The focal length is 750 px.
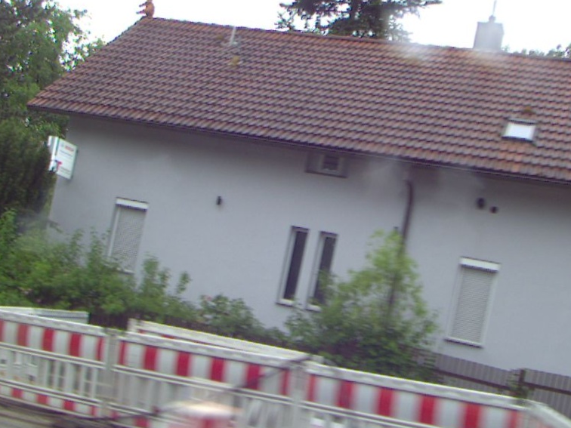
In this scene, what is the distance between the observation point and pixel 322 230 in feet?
48.0

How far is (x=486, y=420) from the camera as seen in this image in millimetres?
6209

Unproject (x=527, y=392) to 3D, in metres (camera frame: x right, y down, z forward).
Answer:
(3.92, 2.77, 11.73)

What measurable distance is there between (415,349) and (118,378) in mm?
5483

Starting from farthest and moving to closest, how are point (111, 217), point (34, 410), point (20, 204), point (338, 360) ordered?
1. point (111, 217)
2. point (20, 204)
3. point (338, 360)
4. point (34, 410)

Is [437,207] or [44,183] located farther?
[44,183]

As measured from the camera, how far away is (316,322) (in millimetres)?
13310

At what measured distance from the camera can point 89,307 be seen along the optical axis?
523 inches

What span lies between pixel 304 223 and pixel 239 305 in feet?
7.33

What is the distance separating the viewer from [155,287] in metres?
13.9

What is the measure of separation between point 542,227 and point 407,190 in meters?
2.57

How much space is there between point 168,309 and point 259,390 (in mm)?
6368

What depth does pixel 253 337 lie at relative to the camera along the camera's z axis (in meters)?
12.9

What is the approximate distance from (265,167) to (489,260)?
476 centimetres

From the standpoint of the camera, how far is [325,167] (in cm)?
1517

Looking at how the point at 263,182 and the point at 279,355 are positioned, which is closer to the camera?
the point at 279,355

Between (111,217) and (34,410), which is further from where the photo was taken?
(111,217)

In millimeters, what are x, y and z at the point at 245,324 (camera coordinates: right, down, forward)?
(-680, 1841, 12785)

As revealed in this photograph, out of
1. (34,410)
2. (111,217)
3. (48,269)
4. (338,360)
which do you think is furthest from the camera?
(111,217)

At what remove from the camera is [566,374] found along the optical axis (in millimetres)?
12738

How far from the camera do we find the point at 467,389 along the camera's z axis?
11.9 metres

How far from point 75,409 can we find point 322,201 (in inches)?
305

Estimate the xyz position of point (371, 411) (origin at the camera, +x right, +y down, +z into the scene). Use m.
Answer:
(0.80, 1.75, 6.68)
